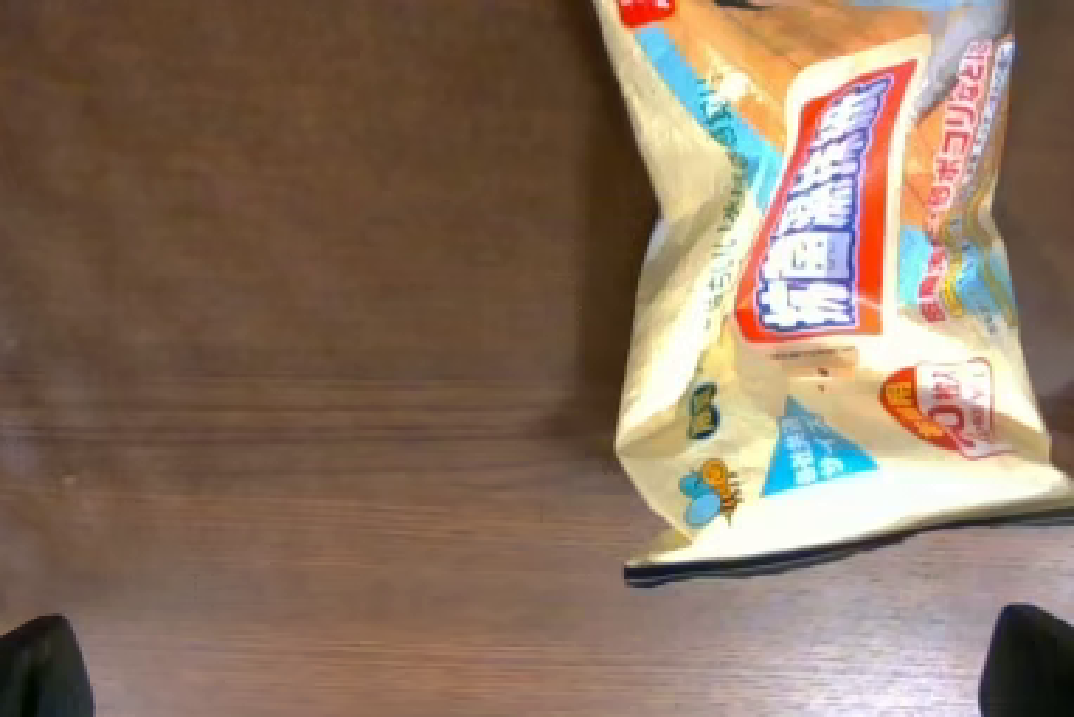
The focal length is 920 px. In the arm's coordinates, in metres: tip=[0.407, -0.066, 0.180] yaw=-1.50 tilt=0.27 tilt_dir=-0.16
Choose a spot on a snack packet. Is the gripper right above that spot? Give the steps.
Snack packet: pixel (830, 431)
Going straight down, the gripper lands at: (502, 330)
Error right in the picture ≈ 0.090 m
Error up in the picture ≈ -0.021 m
Picture right, in the arm's axes = (cos(yaw), sin(yaw)) = (cos(-1.50), sin(-1.50)) = (0.071, -0.997)
Picture up, in the arm's axes = (-sin(yaw), cos(yaw)) = (0.997, 0.071)
Move = error right × picture right + error up × picture up = 0.090 × (0.071, -0.997) + (-0.021) × (0.997, 0.071) = (-0.015, -0.091) m
Target = tip + move = (0.407, -0.066) + (-0.015, -0.091) = (0.392, -0.157) m
Distance to move = √((-0.015)² + (-0.091)²) = 0.092 m
Lined up (within 0.02 m)? 0.092 ≥ 0.02, so no
